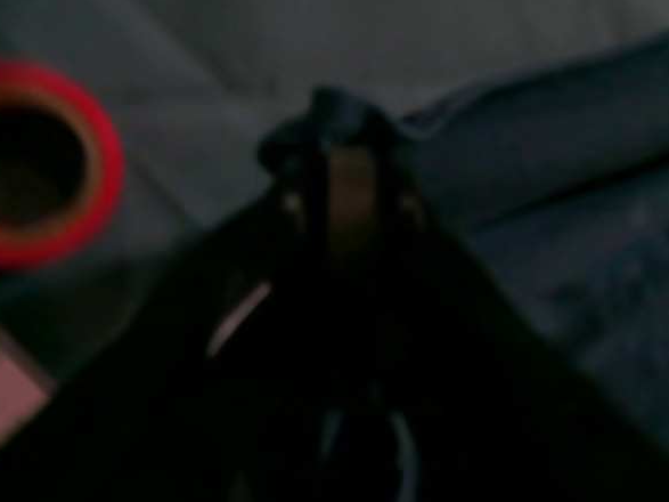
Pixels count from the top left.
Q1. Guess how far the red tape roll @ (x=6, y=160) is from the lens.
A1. 149 mm

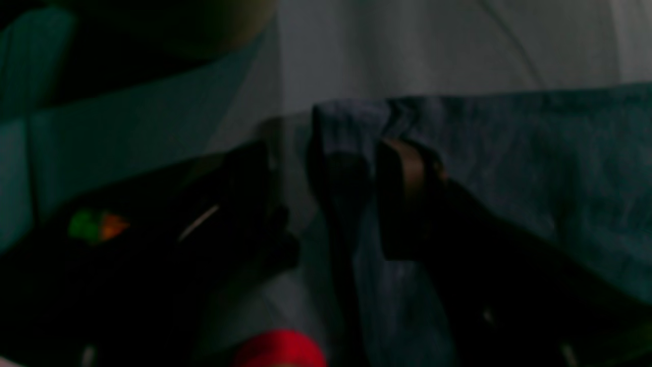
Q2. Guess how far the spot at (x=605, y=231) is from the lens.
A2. 150 mm

